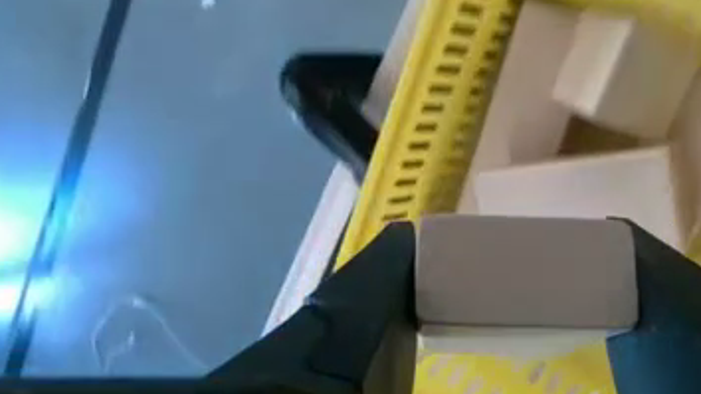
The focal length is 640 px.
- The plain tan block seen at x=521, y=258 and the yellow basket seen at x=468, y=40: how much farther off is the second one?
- 123 millimeters
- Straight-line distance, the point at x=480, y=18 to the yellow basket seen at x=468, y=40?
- 8 millimeters
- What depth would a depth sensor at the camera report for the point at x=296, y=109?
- 251 millimeters
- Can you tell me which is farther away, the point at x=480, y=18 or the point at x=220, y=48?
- the point at x=220, y=48
